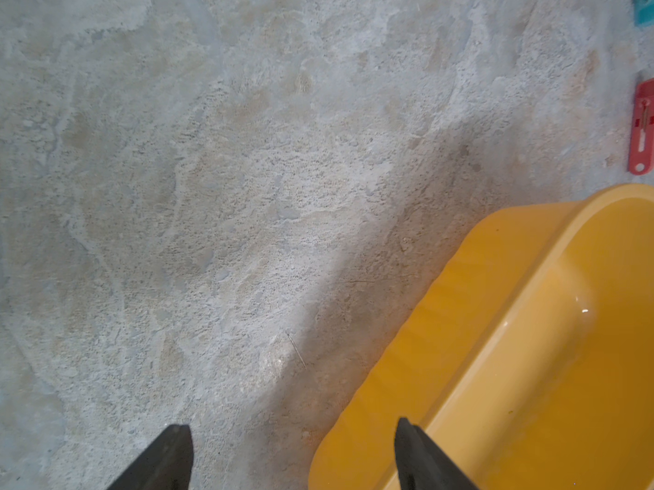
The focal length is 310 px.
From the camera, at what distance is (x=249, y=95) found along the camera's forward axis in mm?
150

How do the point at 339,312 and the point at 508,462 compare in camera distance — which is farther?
the point at 508,462

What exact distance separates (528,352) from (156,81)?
272 mm

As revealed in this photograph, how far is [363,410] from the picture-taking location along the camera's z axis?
0.550ft

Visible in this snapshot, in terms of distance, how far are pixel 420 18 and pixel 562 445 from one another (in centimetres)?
26.0

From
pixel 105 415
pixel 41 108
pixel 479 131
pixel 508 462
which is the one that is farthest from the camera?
pixel 508 462

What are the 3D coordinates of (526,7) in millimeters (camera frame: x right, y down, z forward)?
(113, -128, 196)

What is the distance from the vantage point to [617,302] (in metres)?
0.224

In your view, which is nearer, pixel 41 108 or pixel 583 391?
pixel 41 108

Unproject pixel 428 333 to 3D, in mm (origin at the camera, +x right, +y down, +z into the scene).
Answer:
(52, 44, 166)

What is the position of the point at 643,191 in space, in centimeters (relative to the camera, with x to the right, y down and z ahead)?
(13.5, -2.1, 14.9)

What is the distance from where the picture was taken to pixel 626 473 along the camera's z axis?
0.624 ft

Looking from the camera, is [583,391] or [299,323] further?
[583,391]

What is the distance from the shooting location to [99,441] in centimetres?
14.5

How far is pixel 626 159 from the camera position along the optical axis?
243mm

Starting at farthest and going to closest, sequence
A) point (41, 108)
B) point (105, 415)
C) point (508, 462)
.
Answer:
1. point (508, 462)
2. point (105, 415)
3. point (41, 108)

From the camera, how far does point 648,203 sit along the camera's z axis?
0.154 meters

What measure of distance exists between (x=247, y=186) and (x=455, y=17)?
0.470ft

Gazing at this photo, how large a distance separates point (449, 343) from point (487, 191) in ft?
0.333

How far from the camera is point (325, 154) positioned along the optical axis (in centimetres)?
16.6

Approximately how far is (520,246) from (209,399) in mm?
172

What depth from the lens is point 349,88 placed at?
167 millimetres

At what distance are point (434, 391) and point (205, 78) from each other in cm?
16.7
